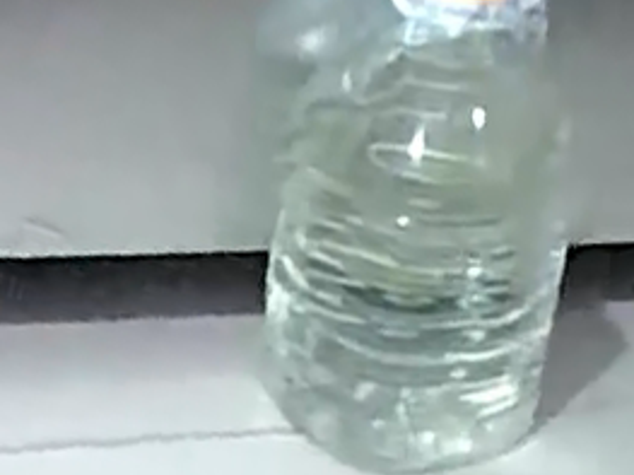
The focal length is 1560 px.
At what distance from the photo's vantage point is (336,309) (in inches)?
62.77

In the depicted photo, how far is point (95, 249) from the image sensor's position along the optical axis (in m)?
1.66

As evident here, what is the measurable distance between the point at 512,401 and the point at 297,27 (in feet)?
1.43

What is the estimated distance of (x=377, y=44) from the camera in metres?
1.50

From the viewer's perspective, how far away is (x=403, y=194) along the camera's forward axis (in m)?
1.54

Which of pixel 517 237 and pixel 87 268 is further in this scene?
pixel 87 268

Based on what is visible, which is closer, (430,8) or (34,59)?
(430,8)

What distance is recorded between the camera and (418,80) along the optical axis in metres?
1.51

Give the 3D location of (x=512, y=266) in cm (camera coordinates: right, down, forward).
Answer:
(18.8, 2.8, 149.5)

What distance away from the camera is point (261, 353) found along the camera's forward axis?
165.1 centimetres

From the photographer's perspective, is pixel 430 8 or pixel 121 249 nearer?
pixel 430 8

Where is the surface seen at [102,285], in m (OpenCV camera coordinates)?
(-0.224, 0.049, 1.662)

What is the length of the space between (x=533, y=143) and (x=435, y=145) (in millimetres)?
120

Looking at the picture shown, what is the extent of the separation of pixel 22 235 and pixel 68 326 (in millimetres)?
112

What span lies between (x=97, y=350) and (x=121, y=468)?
0.412 ft

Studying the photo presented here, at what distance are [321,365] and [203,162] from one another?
24.9cm

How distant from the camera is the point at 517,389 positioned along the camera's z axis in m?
1.56

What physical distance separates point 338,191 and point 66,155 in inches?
11.40

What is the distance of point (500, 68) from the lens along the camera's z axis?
1.45 meters

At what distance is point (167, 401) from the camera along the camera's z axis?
1.62 metres

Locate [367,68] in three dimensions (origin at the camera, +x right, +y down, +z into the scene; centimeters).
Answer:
(4.9, -16.5, 151.6)
